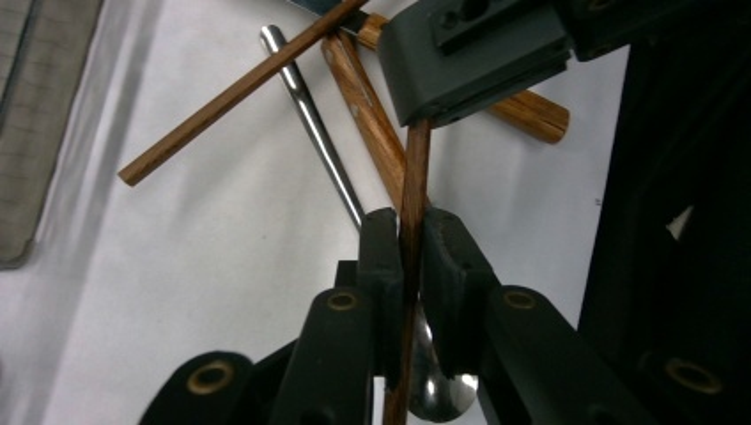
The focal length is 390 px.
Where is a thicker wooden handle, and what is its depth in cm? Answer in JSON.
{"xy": [340, 54], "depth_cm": 16.2}
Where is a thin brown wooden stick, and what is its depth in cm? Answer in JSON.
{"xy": [172, 142], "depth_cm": 14.1}
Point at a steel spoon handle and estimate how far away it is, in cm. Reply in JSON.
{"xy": [271, 38], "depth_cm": 17.5}
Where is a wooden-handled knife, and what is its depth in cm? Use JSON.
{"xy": [525, 110], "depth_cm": 16.2}
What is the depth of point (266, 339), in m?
0.165
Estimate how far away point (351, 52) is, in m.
0.163
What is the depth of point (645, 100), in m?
0.225
